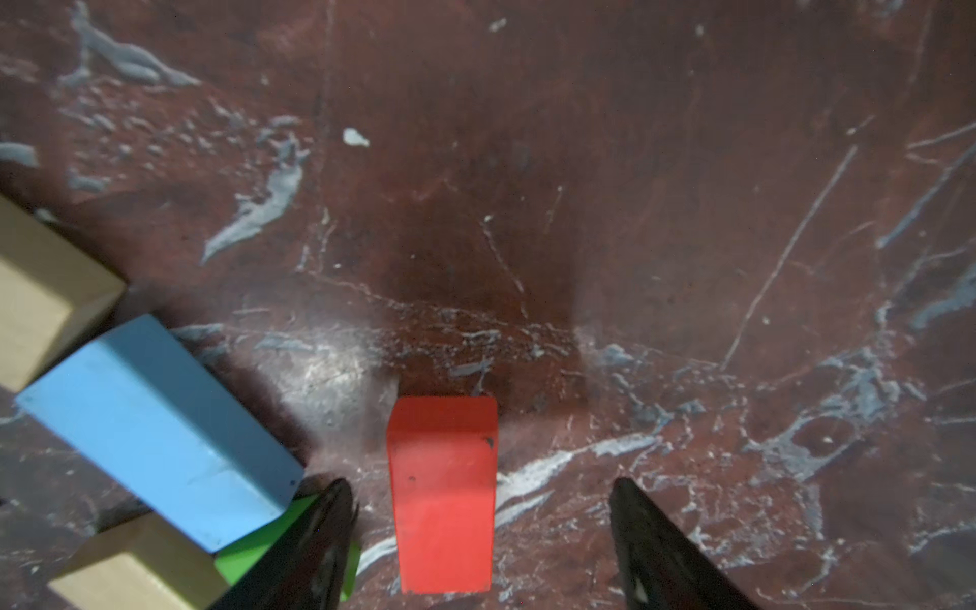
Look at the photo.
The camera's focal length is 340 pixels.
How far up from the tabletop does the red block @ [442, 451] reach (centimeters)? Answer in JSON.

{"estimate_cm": 1.5}

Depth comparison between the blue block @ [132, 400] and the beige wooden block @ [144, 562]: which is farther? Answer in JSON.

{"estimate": "beige wooden block"}

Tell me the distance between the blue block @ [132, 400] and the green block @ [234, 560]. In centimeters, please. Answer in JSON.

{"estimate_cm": 5.5}

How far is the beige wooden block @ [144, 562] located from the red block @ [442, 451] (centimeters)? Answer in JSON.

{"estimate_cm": 9.9}

